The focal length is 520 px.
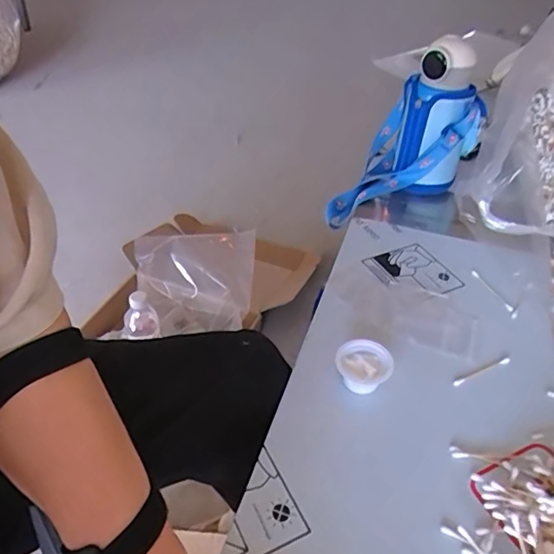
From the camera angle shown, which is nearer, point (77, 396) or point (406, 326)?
point (77, 396)

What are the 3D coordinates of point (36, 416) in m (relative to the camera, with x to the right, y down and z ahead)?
(-0.132, 0.077, 0.284)

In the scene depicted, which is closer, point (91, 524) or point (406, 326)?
point (91, 524)

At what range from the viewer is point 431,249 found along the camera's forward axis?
26.52 inches

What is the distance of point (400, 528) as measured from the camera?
407 mm

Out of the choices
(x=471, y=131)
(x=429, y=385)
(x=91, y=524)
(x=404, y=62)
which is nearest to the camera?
(x=91, y=524)

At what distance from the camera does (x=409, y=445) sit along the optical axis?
1.526 feet

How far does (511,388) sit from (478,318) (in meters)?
0.099

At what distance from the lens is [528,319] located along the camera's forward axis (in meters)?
0.579

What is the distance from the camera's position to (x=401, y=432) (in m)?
0.473

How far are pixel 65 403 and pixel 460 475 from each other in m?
0.327

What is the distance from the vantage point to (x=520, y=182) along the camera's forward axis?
0.725 m

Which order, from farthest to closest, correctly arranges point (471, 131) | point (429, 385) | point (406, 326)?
point (471, 131) → point (406, 326) → point (429, 385)

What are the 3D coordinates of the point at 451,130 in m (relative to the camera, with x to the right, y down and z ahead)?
(0.236, -0.198, 0.700)

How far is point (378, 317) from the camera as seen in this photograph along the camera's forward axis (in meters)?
0.563

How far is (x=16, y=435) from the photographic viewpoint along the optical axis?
0.281 metres

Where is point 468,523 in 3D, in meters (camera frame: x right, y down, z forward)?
(0.151, 0.194, 0.407)

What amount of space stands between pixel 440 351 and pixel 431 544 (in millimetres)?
200

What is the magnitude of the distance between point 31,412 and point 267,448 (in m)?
0.225

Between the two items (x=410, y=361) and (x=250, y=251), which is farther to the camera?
(x=250, y=251)

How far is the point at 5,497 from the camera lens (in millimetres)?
352

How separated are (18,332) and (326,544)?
0.277 m

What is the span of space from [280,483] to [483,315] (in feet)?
0.999
